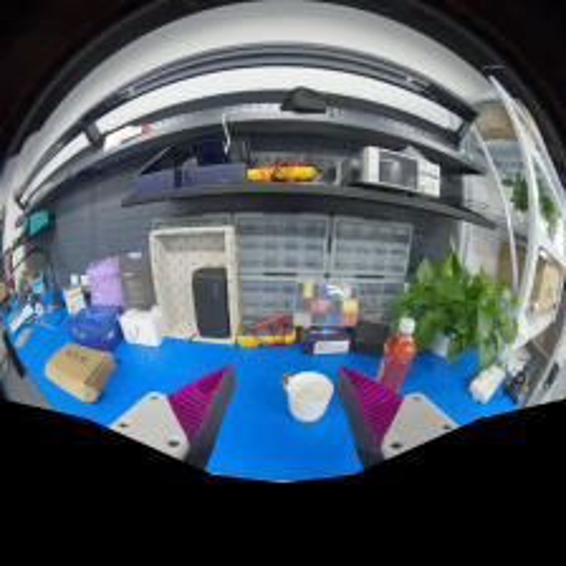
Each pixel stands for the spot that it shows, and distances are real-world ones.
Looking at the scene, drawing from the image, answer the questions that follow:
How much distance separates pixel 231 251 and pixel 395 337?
44.0cm

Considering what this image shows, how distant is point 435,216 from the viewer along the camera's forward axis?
0.749 meters

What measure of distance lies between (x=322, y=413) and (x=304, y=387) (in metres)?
0.070

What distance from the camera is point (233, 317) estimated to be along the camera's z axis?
2.073 feet

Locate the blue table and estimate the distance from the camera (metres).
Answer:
(266, 435), 0.353 metres

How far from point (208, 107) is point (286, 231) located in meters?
0.602

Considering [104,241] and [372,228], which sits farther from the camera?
[104,241]

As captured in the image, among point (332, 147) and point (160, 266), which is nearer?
point (160, 266)

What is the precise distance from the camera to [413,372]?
19.83 inches

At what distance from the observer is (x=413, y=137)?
48.0cm

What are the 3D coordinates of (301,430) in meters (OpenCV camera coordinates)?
(0.035, 0.298, 0.367)

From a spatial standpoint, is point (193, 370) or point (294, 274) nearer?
point (193, 370)

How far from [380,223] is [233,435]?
0.679 m

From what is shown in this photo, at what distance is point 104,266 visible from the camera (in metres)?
0.606

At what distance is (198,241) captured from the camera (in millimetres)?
624

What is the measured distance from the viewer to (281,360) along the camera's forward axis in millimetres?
595

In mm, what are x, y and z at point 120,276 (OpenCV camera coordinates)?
(-556, -17, 592)

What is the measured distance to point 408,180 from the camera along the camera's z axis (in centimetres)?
40.8
